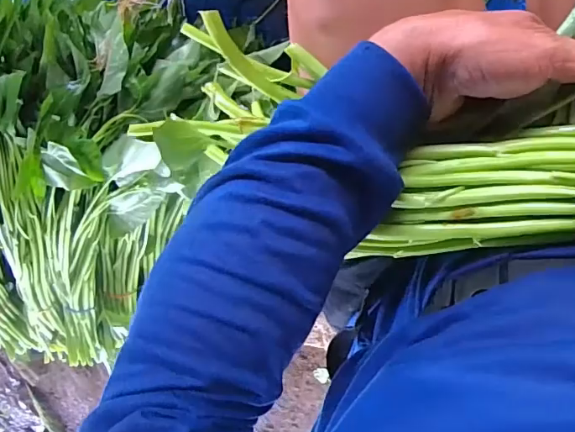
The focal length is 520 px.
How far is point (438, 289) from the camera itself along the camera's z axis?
1.076ft

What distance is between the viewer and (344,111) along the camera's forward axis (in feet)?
0.86

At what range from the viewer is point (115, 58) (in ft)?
1.92

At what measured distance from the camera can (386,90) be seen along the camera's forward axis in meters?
0.26

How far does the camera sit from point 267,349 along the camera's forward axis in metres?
0.27

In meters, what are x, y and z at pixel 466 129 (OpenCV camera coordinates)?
(0.117, -0.058, 0.324)

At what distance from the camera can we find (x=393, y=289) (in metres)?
0.39

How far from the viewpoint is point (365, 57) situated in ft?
0.87

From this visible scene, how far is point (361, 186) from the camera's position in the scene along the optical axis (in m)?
0.28

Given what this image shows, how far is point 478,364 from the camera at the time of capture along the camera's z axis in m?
0.24

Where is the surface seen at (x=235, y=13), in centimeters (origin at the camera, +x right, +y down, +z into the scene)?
(-10.3, -29.8, 76.0)
